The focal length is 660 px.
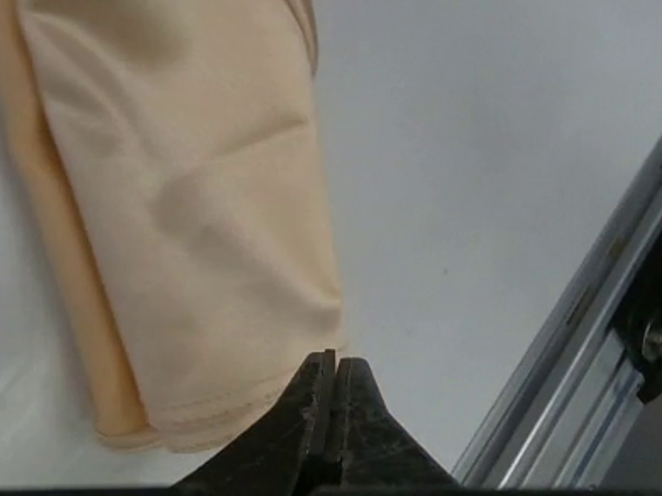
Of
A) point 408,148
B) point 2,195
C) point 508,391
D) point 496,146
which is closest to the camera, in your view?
point 2,195

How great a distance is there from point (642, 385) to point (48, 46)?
0.372 metres

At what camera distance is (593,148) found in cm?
33.5

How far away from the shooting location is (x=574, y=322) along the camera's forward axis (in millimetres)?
350

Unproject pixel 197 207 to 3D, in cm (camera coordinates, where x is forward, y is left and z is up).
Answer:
(17.9, 3.5, 1.0)

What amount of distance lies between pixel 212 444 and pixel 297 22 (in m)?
0.126

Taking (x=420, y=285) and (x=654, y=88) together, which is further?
(x=654, y=88)

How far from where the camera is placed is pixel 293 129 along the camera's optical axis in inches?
7.89

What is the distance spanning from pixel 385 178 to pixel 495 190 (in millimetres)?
66

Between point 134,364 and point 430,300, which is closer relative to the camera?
point 134,364

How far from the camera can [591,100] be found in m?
0.329

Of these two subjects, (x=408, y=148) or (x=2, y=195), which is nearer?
(x=2, y=195)

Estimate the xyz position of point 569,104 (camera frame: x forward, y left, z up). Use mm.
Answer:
(317, -115, 69)

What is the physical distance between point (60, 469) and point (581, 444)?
29.3 centimetres

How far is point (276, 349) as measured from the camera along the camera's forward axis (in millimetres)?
193

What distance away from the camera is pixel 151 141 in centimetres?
17.4

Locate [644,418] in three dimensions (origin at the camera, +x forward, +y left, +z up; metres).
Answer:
(0.410, -0.202, -0.110)

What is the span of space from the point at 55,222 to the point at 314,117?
0.265 feet

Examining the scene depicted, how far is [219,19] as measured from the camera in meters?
0.186

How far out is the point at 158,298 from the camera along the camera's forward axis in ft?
0.578

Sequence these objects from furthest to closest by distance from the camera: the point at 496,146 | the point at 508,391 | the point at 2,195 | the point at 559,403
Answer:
the point at 559,403 → the point at 508,391 → the point at 496,146 → the point at 2,195

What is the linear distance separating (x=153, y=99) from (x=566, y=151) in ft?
0.717

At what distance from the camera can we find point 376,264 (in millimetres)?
257
